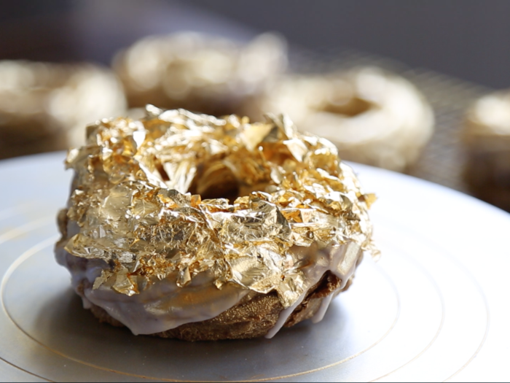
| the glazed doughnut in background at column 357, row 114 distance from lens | 0.56 metres. |
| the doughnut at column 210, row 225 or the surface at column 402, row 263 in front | The doughnut at column 210, row 225. |
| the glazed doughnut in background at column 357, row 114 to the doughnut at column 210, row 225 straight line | 0.33 metres. |
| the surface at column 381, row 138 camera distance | 0.49 metres. |
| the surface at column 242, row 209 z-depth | 0.25 metres. |
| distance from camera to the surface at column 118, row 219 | 0.24 metres. |
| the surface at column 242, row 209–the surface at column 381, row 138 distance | 0.25 metres. |
